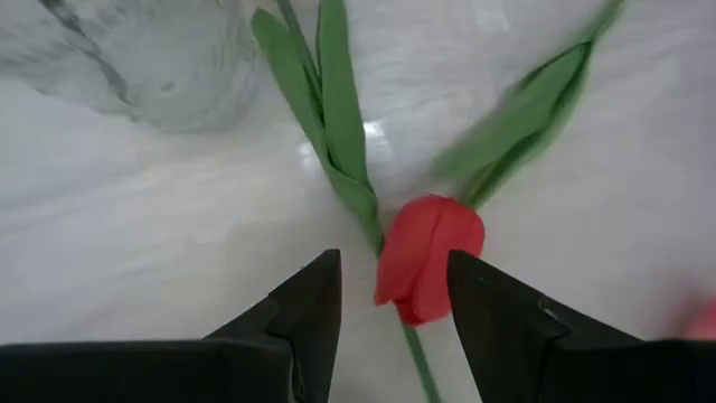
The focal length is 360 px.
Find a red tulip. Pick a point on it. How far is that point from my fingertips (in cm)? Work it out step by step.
Where the fingertips would meet: at (395, 268), depth ≈ 11.0 cm
Red tulip: at (429, 258), depth ≈ 11.9 cm
Ahead = object depth - fingertip depth = 11.9 - 11.0 = 0.9 cm
Right of the fingertips ≈ 1.2 cm
Down from the fingertips ≈ -0.2 cm
Straight-line distance = √(ahead² + right² + down²) = √(0.9² + 1.2² + (-0.2)²) = 1.5 cm
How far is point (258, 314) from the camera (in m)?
0.067
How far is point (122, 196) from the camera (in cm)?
14.5
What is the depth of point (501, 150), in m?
0.148
